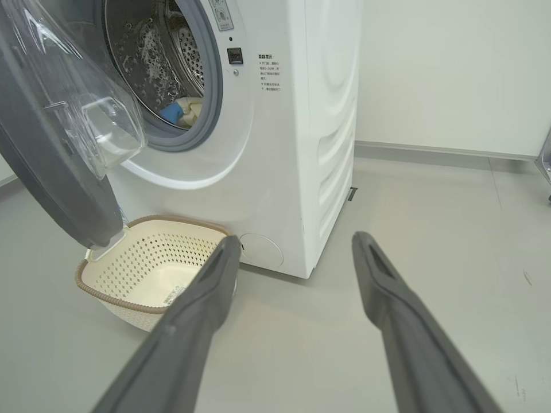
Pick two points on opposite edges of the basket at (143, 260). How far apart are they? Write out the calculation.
Physical size ≈ 23.9 cm
Edge pixels: (107, 307), (177, 217)
Size in the image = √((177 − 107)² + (307 − 217)²) = 114 px
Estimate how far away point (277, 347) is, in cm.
53.2
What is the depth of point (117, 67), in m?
0.560
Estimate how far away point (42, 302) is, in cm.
66.1
